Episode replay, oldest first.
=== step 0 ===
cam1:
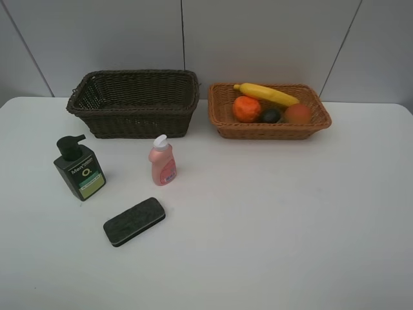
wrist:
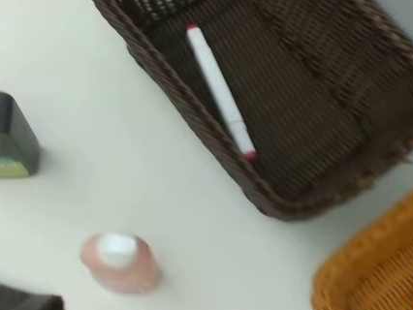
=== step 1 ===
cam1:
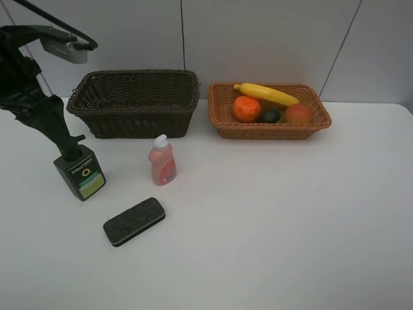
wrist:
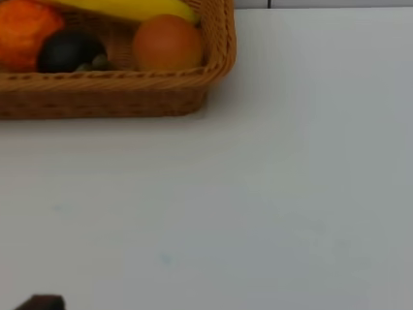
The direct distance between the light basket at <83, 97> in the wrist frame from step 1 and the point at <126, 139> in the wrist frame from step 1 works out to 54 mm.
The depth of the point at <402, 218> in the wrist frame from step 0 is 461 mm.
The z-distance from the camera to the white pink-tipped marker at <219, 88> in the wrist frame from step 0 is 545 mm.
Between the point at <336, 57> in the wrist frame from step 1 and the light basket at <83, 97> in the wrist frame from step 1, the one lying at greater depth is the point at <336, 57> in the wrist frame from step 1.
